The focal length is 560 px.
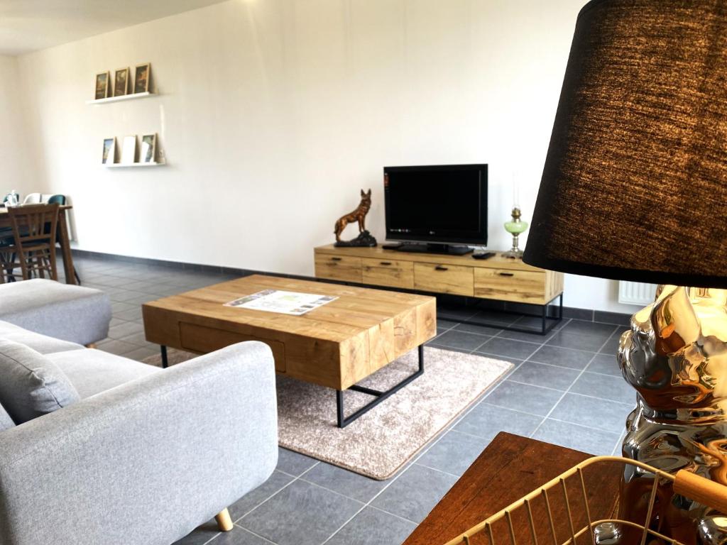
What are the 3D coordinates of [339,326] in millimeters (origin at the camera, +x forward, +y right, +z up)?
(2572, -112, -248)

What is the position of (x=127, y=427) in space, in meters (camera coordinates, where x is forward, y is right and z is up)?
(1.45, -0.61, -0.40)

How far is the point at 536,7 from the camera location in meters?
3.88

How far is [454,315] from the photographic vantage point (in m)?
4.36

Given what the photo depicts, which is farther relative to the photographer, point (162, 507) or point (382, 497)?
point (382, 497)

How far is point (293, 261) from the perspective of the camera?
5707 millimetres

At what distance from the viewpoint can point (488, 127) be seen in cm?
423

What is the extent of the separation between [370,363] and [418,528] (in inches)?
67.2

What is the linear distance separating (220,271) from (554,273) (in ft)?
12.6

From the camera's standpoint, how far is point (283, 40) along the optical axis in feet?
17.2

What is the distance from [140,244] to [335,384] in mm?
5446

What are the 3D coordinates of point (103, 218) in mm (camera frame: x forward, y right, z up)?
(7441, -3436, 717)

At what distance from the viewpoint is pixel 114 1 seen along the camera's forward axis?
543cm

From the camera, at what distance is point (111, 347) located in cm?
383

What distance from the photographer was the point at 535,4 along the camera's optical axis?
388 centimetres

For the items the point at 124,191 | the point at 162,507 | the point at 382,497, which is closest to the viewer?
the point at 162,507

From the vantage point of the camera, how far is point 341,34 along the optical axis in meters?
4.87

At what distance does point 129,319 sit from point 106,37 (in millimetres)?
3995

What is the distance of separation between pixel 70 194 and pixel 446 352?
21.3 ft

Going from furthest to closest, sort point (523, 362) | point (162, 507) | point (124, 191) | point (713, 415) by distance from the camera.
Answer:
point (124, 191)
point (523, 362)
point (162, 507)
point (713, 415)

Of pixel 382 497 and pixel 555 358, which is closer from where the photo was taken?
pixel 382 497

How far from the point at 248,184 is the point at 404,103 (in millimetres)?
2026

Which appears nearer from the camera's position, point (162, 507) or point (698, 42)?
point (698, 42)
